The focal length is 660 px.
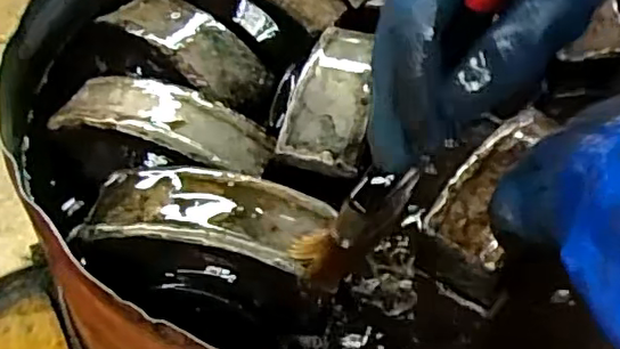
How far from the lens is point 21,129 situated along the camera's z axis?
1.719ft

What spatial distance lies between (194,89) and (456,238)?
0.219 m

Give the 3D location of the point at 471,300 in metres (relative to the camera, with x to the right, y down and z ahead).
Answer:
(0.108, 0.084, 0.443)

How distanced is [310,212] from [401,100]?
0.147 meters

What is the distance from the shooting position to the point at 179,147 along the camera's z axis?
1.479 ft

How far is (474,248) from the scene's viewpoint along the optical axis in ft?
1.382

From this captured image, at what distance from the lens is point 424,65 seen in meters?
0.286

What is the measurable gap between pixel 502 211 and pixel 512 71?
75 millimetres

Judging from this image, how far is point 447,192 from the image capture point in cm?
44.3

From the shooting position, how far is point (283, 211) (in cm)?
41.6

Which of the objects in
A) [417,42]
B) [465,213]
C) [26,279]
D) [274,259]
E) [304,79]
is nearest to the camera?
[417,42]

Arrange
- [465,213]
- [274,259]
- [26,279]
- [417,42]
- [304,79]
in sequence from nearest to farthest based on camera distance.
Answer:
[417,42] → [274,259] → [465,213] → [304,79] → [26,279]

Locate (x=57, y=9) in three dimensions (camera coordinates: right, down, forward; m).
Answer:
(-0.223, -0.146, 0.587)

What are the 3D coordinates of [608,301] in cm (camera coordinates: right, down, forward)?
(9.8, 4.2, 21.9)

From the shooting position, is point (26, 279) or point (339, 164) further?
point (26, 279)

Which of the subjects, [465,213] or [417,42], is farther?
[465,213]

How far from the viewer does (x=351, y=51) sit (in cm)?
55.4

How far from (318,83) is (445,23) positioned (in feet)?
0.734

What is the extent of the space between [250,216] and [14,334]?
20.96 inches

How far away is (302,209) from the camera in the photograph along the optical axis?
42.2 cm

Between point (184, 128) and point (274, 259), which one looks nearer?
point (274, 259)

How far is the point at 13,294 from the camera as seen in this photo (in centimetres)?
83.3

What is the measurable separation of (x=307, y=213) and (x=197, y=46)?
0.591 ft
